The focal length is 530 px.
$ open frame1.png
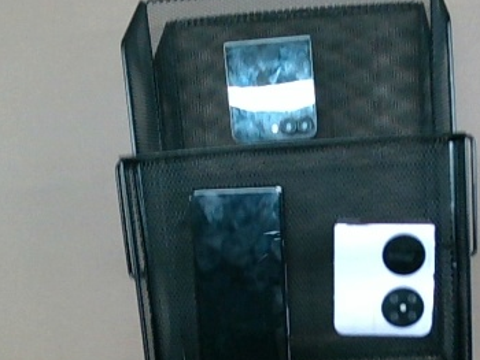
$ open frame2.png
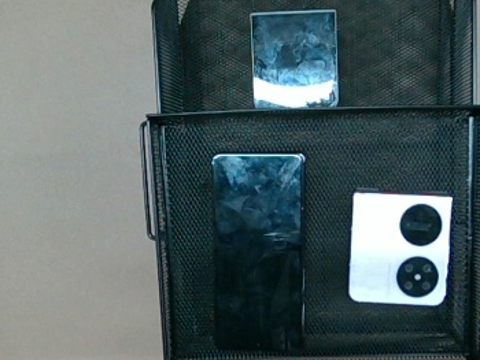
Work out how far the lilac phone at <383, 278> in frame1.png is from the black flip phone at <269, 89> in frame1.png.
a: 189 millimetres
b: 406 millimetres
a: 189 millimetres
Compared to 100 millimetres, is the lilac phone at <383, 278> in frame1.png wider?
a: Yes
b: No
b: No
